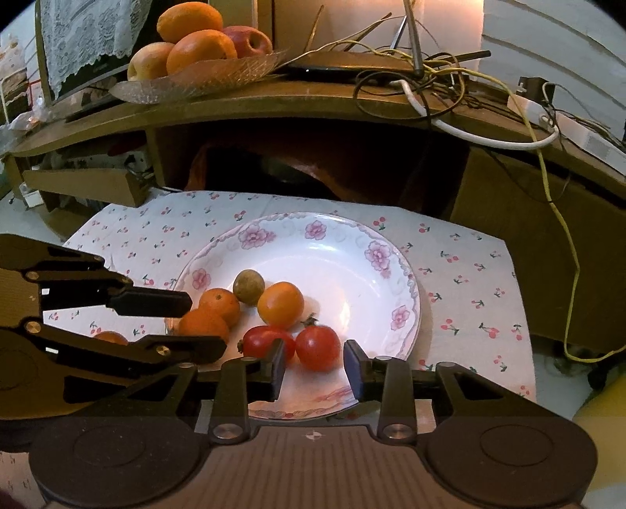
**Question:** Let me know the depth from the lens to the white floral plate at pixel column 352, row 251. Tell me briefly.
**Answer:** 24.5 centimeters.

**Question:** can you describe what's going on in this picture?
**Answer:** a dark gripper is reaching toward a white flowery plate holding tomatoes and small orange and brownish round fruits, on a table with a printed cloth. behind it is a curved wooden desk with a glass bowl of fruit on the left and a tangle of cables on the right.

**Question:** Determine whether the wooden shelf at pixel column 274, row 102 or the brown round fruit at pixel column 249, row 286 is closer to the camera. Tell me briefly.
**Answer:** The brown round fruit is closer to the camera.

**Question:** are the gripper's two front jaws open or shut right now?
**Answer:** they're open, with a gap between them.

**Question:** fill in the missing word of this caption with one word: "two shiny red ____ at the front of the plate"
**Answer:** tomatoes

